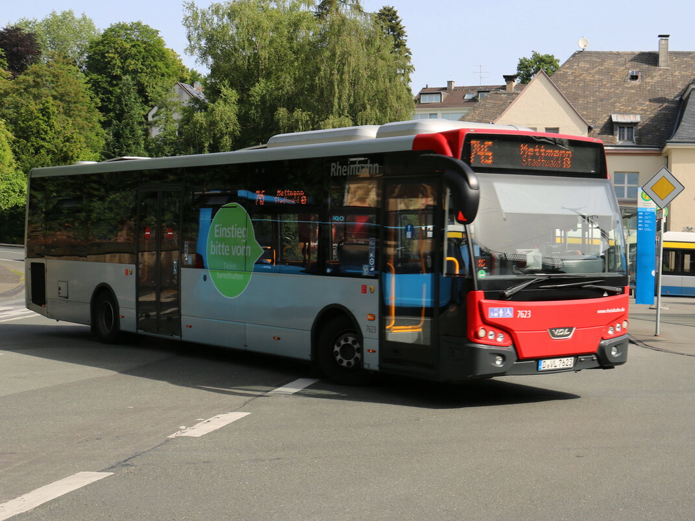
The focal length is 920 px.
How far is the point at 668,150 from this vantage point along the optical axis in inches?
2283

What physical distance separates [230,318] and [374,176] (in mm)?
3614

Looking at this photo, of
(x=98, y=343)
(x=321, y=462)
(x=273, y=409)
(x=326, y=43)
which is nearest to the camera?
(x=321, y=462)

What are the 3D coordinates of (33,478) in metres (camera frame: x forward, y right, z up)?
(6.57, -2.23, -1.55)

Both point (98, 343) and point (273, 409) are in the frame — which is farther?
point (98, 343)

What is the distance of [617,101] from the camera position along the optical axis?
210ft

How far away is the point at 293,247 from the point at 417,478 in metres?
5.67

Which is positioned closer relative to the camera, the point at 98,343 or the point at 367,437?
the point at 367,437

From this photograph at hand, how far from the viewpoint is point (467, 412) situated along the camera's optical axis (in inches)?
364

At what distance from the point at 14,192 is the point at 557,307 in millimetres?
42914

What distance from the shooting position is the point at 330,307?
11021 millimetres

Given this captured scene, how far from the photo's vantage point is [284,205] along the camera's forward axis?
465 inches

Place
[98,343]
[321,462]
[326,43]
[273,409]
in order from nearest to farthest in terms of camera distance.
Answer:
[321,462]
[273,409]
[98,343]
[326,43]

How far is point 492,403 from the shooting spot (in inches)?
387

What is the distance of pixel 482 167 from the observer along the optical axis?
374 inches

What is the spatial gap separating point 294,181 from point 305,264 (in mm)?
1087

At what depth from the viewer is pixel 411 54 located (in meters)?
71.6

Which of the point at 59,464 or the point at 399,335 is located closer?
the point at 59,464

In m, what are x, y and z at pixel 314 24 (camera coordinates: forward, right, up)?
(46.60, -1.69, 11.99)

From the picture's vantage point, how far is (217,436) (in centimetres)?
802

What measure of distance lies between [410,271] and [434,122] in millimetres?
1810

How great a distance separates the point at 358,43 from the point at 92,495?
39.3 meters

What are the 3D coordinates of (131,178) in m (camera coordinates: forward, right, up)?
(15.11, -3.55, 1.34)
